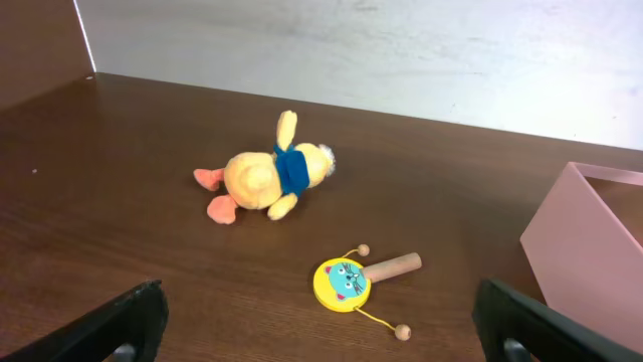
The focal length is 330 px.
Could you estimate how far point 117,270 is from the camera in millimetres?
281

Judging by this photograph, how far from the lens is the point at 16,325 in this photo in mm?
236

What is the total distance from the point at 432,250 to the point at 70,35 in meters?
0.72

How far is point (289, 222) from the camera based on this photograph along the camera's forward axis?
352 mm

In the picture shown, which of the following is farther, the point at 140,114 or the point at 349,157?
the point at 140,114

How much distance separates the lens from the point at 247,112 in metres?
0.56

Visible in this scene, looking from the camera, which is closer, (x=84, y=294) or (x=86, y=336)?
(x=86, y=336)

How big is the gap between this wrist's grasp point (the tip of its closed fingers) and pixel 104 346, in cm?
5.3

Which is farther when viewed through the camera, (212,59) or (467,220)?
(212,59)

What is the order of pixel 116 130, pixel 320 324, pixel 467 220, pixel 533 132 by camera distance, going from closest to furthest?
pixel 320 324 → pixel 467 220 → pixel 116 130 → pixel 533 132

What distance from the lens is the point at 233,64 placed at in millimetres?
606

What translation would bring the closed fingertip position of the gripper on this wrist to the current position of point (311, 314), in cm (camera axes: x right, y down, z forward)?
(-0.8, 7.4, 17.0)

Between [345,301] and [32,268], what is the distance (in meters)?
0.27

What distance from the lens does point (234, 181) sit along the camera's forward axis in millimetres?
328

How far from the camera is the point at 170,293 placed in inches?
10.57

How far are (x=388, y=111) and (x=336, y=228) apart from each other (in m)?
0.33

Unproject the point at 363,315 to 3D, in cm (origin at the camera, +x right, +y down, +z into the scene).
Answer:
(3.4, 11.0, 26.9)

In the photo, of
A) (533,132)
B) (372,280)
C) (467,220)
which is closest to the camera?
(372,280)

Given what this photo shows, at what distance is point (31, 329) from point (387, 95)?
0.55 meters

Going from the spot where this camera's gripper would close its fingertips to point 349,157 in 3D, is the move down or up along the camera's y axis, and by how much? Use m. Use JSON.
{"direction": "up", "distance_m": 0.069}

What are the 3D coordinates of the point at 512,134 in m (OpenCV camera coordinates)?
(0.345, -0.086, 0.586)

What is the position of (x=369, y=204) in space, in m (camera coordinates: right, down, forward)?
(0.055, 0.027, 0.388)

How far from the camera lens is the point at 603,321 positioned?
0.727 feet

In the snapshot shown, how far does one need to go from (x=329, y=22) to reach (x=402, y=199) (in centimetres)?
32.8

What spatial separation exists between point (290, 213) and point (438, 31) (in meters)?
0.39

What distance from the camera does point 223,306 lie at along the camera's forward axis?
0.865 ft

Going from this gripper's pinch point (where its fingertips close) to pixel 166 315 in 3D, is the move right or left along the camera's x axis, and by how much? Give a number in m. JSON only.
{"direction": "left", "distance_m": 0.046}
